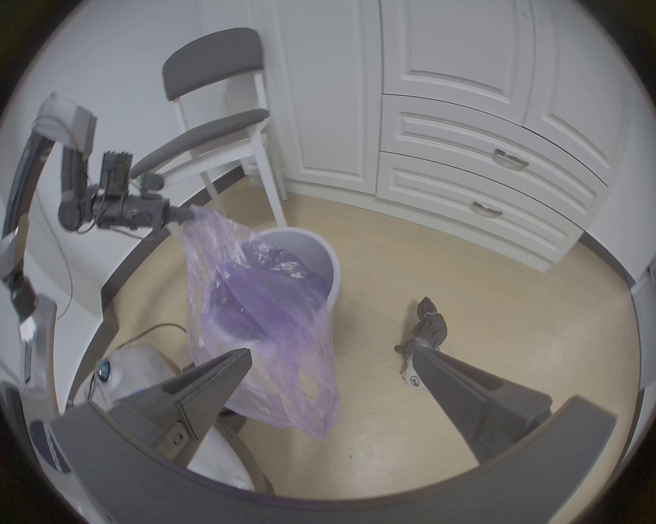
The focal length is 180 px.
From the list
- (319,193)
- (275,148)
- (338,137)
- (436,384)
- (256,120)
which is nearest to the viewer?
(436,384)

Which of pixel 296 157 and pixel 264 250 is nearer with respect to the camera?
pixel 264 250

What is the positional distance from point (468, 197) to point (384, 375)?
0.583 m

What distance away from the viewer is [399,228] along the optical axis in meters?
0.655

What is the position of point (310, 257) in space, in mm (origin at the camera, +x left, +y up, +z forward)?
(33, 10, 342)

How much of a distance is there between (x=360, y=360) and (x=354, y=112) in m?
0.713

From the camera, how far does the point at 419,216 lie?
631mm

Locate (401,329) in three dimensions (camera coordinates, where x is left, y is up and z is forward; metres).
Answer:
(-0.192, -0.172, 0.423)

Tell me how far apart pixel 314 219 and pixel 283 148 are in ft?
1.163

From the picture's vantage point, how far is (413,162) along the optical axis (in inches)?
19.14

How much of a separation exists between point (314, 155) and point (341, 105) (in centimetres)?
23.3

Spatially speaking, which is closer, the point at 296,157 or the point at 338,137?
the point at 338,137

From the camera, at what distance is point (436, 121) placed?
0.359 metres

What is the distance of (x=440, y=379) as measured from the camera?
0.062 m

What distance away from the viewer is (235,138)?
0.329m

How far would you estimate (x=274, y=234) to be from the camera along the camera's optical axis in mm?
339

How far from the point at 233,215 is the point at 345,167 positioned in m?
0.603

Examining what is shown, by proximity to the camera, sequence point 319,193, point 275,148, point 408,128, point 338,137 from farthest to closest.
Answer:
point 319,193 > point 275,148 > point 338,137 > point 408,128

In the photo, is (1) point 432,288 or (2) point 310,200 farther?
(2) point 310,200

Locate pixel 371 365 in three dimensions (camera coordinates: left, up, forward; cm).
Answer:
(-10.4, -24.4, 37.6)

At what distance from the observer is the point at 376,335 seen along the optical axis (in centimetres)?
42.2

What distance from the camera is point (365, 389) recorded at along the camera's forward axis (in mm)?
343

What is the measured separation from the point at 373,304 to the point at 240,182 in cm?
117.7
